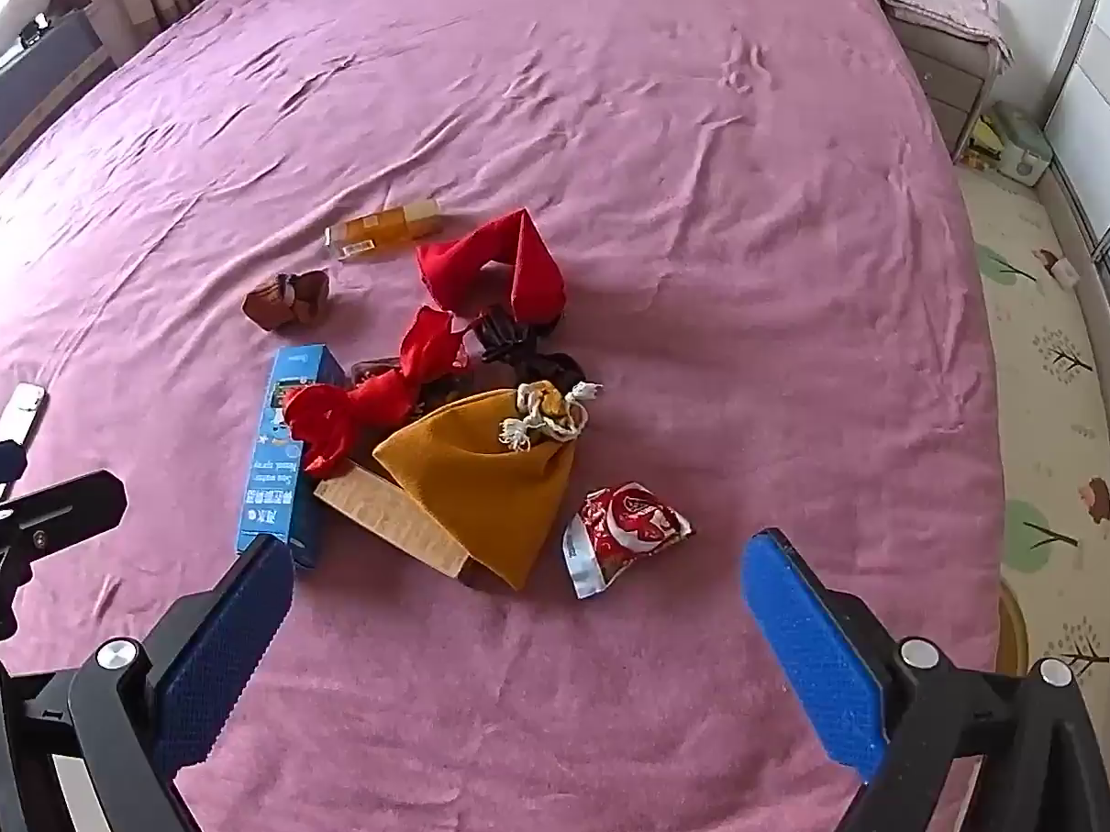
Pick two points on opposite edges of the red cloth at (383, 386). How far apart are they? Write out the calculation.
Physical span ≈ 14.6 cm
Edge pixels: (299, 441), (462, 336)
Apparent span = √((462 − 299)² + (441 − 336)²) = 194 px
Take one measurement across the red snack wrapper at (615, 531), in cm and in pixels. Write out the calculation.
Physical span ≈ 5.4 cm
Edge pixels: (590, 492), (634, 560)
Apparent span = √((634 − 590)² + (560 − 492)²) = 81 px
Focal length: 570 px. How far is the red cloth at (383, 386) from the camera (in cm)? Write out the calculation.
Depth = focal length × physical span / apparent span = 570 × 14.6 / 194 = 42.9 cm
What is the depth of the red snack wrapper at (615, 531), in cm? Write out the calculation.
Depth = focal length × physical span / apparent span = 570 × 5.4 / 81 = 38.0 cm
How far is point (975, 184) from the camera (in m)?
1.28
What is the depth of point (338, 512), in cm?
41.2
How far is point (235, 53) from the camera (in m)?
0.97
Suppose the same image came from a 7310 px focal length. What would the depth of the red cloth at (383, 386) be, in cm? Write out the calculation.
Depth = focal length × physical span / apparent span = 7310 × 14.6 / 194 = 550.1 cm
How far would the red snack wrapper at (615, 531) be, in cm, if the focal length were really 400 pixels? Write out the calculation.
Depth = focal length × physical span / apparent span = 400 × 5.4 / 81 = 26.7 cm
